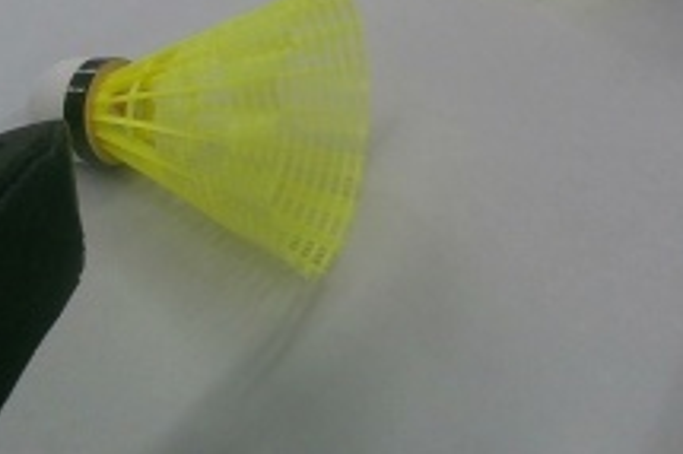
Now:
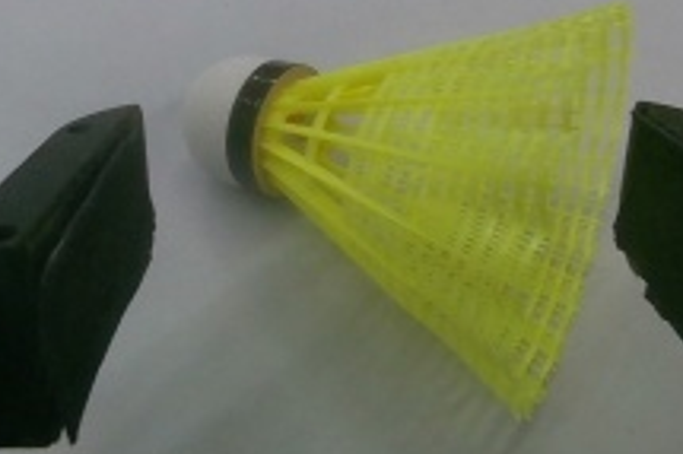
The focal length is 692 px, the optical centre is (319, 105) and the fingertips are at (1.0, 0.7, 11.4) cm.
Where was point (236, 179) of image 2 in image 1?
[78, 153]
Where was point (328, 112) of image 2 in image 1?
[139, 84]
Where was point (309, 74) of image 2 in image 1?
[125, 63]
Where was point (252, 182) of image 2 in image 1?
[90, 152]
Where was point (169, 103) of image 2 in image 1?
[13, 103]
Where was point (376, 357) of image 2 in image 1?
[200, 269]
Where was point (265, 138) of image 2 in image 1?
[95, 113]
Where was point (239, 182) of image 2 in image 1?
[80, 156]
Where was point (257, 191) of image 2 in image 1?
[95, 160]
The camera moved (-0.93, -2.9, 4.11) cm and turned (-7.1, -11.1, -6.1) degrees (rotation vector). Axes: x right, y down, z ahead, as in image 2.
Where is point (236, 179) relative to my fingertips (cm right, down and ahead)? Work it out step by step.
In image 1: (78, 153)
Lens distortion: small
Without the rotation = (78, 153) rotated by (7.1, 11.1, 6.1) degrees = (221, 49)
Parallax in y = 49 - 179 = -130 px
Pixels from centre = 49 - 105 = -56 px
Depth = (focal length * move down - pixels from centre * move ahead) / parallax = (692 * (-2.9) - (-56) * 4.11) / (-130) = (-2006.8 - (-230.16)) / (-130) = -1776.64 / (-130) = 13.7 cm
Right of the camera = (x - centre x) * depth / focal length = (236 - 319) * 13.7 / 692 = -1.6 cm
Down from the camera = (y - centre y) * depth / focal length = (179 - 105) * 13.7 / 692 = 1.5 cm
From the fingertips = (right, down, depth) - fingertips = (-1.6, 1.5, 13.7) - (1.0, 0.7, 11.4) = (-2.6, 0.8, 2.3) cm
Would closing now pinch that exact spot? no
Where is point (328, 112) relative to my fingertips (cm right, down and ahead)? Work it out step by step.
In image 1: (139, 84)
Lens distortion: small
Without the rotation = (139, 84) rotated by (7.1, 11.1, 6.1) degrees = (283, -12)
Parallax in y = -12 - 112 = -124 px
Pixels from centre = -12 - 105 = -117 px
Depth = (focal length * move down - pixels from centre * move ahead) / parallax = (692 * (-2.9) - (-117) * 4.11) / (-124) = (-2006.8 - (-480.87)) / (-124) = -1525.93 / (-124) = 12.3 cm
Right of the camera = (x - centre x) * depth / focal length = (328 - 319) * 12.3 / 692 = 0.2 cm
Down from the camera = (y - centre y) * depth / focal length = (112 - 105) * 12.3 / 692 = 0.1 cm
From the fingertips = (right, down, depth) - fingertips = (0.2, 0.1, 12.3) - (1.0, 0.7, 11.4) = (-0.8, -0.6, 0.9) cm
Would closing now pinch that exact spot? maybe
